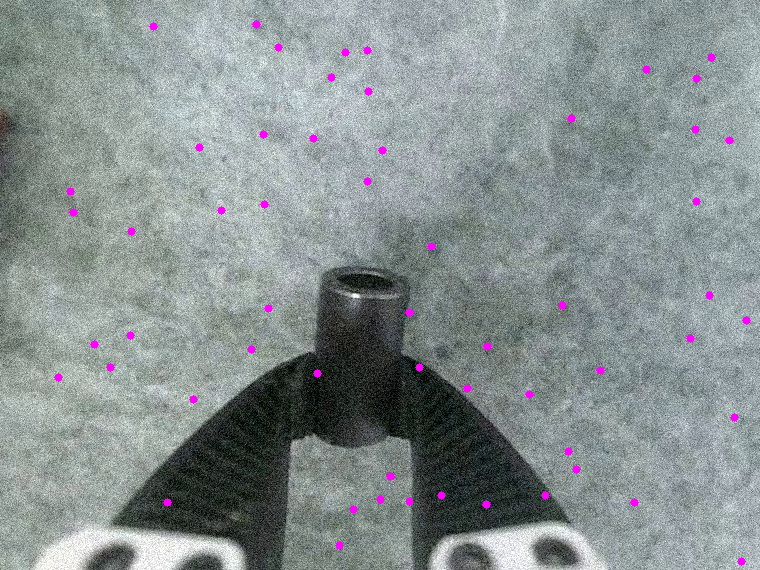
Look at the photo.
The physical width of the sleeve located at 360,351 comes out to two centimetres.
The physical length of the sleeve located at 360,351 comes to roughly four centimetres.
